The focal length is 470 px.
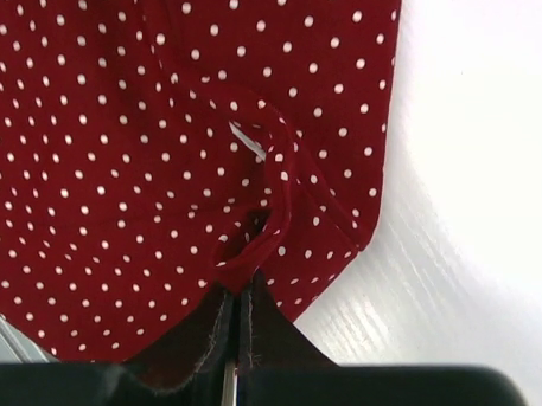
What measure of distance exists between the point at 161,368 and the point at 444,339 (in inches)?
7.10

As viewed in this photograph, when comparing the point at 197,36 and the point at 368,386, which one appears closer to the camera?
the point at 368,386

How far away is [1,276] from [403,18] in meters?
0.229

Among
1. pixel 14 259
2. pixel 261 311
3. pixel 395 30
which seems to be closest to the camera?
pixel 261 311

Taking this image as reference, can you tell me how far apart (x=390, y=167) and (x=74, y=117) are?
0.146 meters

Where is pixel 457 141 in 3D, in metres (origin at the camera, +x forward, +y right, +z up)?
(0.201, 0.079, 0.026)

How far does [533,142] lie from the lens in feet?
0.640

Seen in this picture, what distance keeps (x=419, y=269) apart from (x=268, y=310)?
130 millimetres

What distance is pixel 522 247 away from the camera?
20.3cm

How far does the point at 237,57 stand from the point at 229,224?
0.238 feet

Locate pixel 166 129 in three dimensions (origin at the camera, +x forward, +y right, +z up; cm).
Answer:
(21.0, -4.7, 3.3)

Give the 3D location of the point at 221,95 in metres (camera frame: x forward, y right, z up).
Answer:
(0.200, -0.021, 0.046)

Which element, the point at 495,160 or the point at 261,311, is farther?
the point at 495,160

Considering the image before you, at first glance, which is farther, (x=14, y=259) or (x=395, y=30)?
(x=14, y=259)

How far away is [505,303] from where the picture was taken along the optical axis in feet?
0.686

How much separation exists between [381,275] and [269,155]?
7.8cm

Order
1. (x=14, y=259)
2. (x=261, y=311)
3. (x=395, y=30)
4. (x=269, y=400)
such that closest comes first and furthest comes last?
1. (x=269, y=400)
2. (x=261, y=311)
3. (x=395, y=30)
4. (x=14, y=259)

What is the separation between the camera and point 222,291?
0.119 metres

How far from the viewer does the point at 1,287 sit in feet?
0.775

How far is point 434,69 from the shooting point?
19.8 centimetres

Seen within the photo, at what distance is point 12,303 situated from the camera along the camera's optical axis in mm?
236

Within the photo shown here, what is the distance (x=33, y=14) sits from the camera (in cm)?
20.9

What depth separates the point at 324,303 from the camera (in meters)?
0.228
